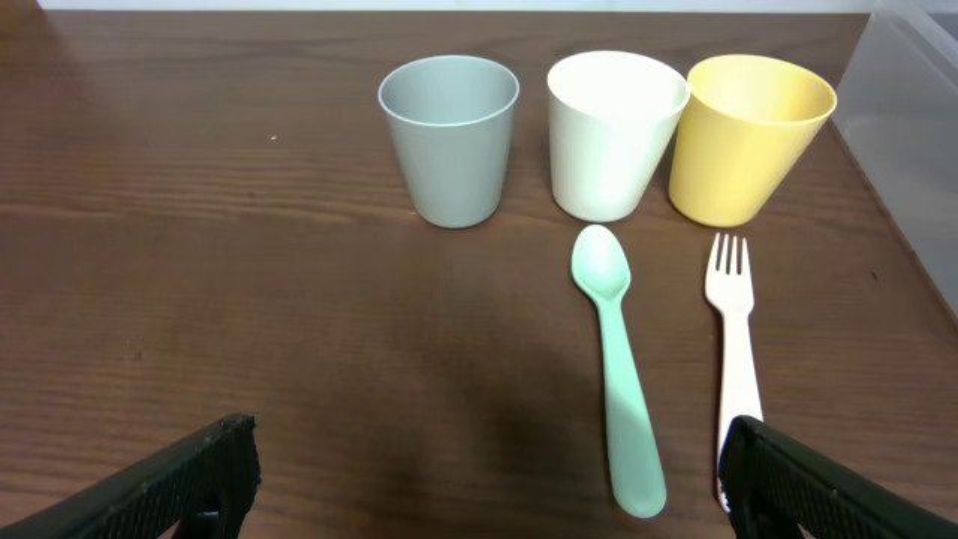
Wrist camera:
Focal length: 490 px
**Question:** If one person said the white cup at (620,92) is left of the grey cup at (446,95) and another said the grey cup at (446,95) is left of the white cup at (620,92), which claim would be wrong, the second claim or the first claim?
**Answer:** the first claim

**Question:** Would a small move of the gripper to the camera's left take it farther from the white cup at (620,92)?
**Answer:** yes

